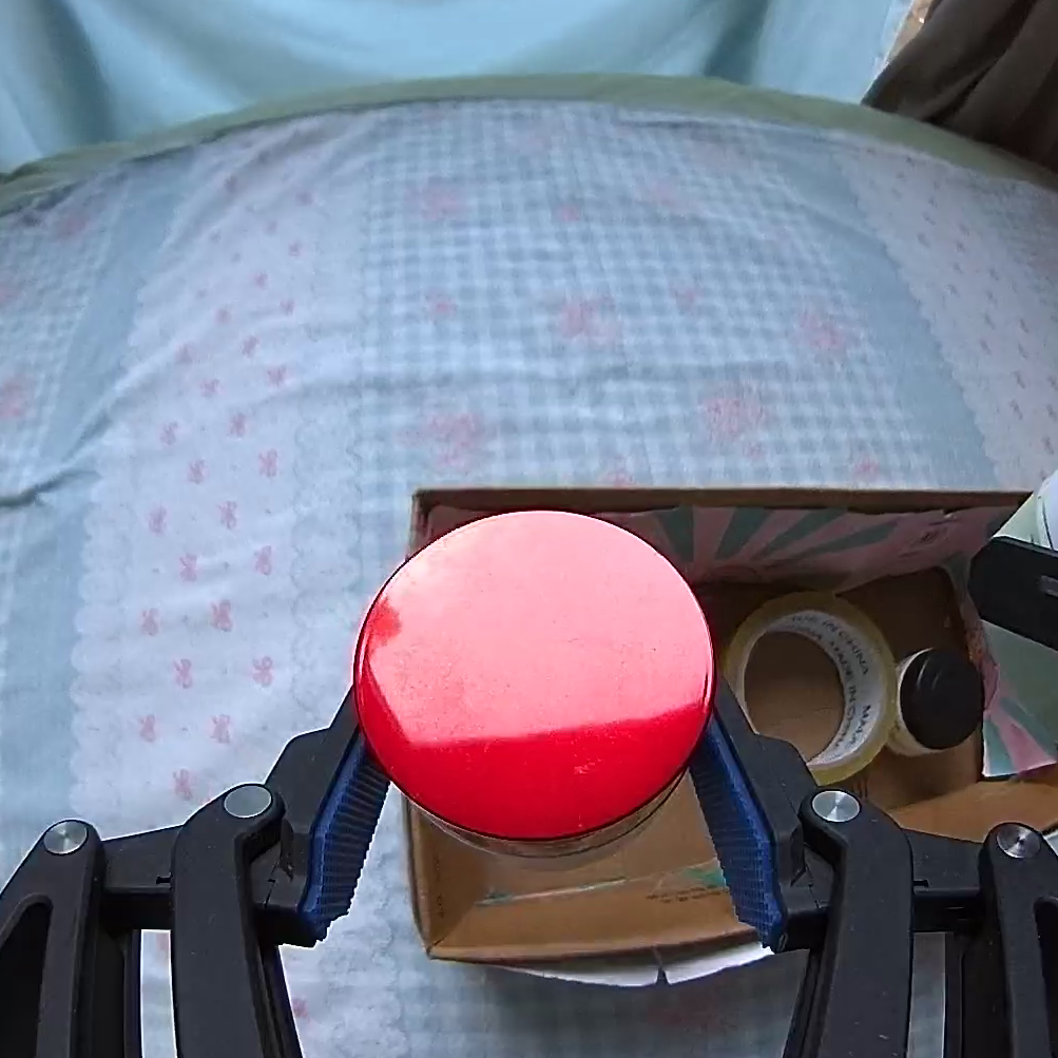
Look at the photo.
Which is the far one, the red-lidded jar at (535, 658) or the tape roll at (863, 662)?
the tape roll
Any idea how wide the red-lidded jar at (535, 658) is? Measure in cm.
approximately 5.3 centimeters
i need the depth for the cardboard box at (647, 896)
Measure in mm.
approximately 230 millimeters
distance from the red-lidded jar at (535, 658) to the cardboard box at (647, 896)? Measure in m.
approximately 0.196 meters
